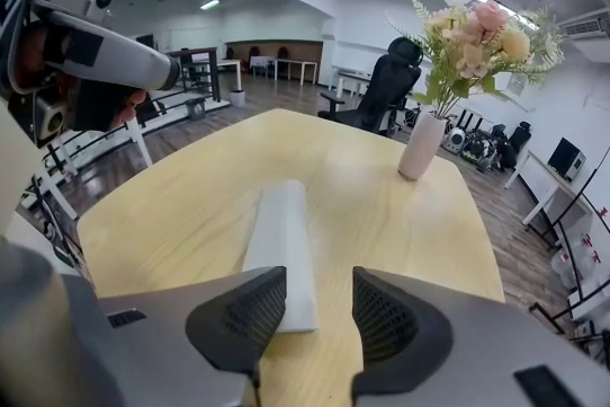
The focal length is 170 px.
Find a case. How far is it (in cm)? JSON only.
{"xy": [281, 238], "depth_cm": 16.5}
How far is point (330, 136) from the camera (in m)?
0.435
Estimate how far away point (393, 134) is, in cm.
267.3
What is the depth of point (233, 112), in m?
2.456
